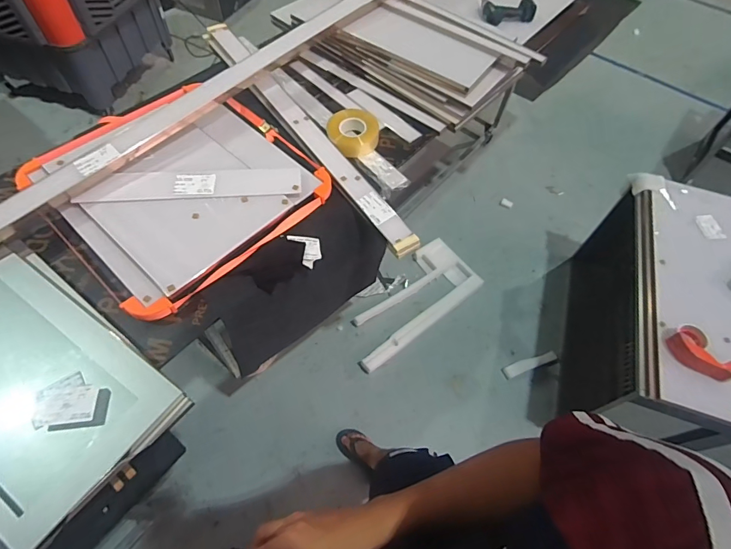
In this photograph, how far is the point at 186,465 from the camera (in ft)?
4.700

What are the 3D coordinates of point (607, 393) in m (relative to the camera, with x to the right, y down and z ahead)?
(0.945, 0.462, 1.592)

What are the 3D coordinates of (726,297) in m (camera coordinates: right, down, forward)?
(1.074, 0.069, 1.208)

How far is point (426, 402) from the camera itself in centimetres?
158.7

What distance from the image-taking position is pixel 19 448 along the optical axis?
0.779m

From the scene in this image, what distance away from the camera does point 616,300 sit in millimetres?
1721

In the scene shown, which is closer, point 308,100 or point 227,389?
point 308,100

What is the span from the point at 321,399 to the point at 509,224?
4.175 ft

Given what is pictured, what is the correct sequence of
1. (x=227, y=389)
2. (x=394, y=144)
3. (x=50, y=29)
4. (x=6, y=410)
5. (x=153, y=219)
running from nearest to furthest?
(x=6, y=410)
(x=153, y=219)
(x=394, y=144)
(x=227, y=389)
(x=50, y=29)

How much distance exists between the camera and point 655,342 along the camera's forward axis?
1166 mm

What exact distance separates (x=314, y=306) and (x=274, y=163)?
0.434 meters

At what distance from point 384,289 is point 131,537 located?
124.0 cm

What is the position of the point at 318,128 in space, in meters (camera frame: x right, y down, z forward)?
(-0.144, -0.452, 1.276)

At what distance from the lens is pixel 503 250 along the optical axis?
6.202ft

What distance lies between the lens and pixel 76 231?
1.053m

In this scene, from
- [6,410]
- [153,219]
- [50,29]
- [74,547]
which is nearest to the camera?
[74,547]

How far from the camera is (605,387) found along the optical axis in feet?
5.256

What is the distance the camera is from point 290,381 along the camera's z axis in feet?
5.352

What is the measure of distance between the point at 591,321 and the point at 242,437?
4.802 feet

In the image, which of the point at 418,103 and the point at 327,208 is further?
the point at 418,103

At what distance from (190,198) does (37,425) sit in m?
0.595

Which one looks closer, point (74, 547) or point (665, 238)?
point (74, 547)

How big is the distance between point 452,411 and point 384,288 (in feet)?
1.952
